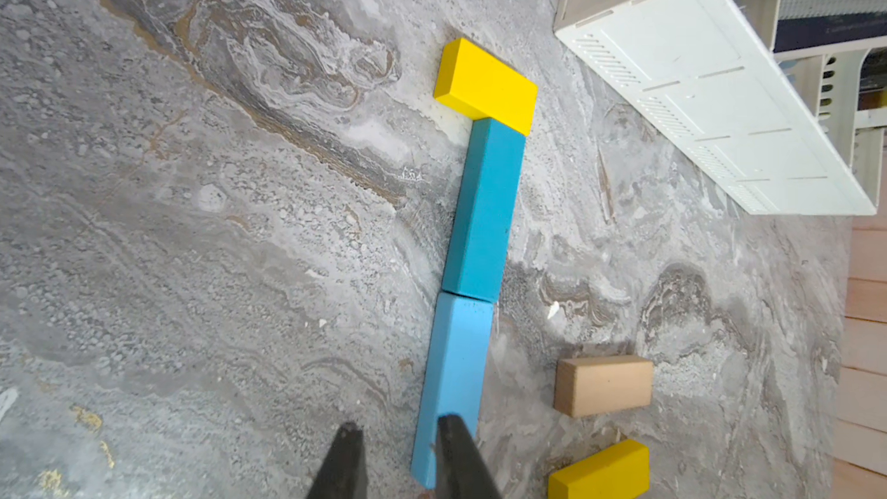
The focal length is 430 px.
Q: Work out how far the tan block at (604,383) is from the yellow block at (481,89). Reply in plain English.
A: I get 19.7cm.
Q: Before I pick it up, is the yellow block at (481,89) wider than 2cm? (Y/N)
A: Y
